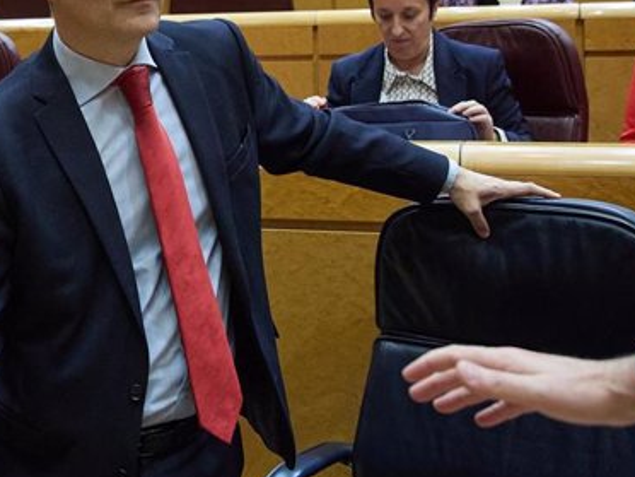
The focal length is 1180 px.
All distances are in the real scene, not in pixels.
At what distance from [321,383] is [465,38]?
3.15 feet

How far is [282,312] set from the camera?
142 centimetres

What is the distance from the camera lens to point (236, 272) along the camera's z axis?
1.04 meters

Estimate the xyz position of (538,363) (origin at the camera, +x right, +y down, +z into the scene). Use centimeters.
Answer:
(12, 7, 64)

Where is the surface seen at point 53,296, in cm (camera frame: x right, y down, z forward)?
(-22, 5, 97)

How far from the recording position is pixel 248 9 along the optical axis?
9.95 feet

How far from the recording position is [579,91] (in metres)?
2.13

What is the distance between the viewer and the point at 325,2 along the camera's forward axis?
3.59 meters

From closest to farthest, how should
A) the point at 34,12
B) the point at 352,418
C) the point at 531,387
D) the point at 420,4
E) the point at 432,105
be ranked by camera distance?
the point at 531,387, the point at 352,418, the point at 432,105, the point at 420,4, the point at 34,12

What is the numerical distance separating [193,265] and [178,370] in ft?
0.31

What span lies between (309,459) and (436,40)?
111cm

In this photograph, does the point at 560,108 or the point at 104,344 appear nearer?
the point at 104,344

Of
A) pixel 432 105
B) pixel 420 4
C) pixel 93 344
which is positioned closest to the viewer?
pixel 93 344

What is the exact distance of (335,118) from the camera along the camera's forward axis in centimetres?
116

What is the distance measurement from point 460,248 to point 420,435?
186mm

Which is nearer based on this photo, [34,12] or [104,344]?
[104,344]

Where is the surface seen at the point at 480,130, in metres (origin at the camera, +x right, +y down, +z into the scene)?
(0.24, -0.16, 1.76)

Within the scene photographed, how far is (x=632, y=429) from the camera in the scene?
1.07m

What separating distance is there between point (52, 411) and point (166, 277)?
15 cm

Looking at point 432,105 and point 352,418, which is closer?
point 352,418

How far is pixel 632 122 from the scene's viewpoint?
193 cm

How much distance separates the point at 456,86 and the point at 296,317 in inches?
29.6

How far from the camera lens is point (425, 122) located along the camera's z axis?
1.65m
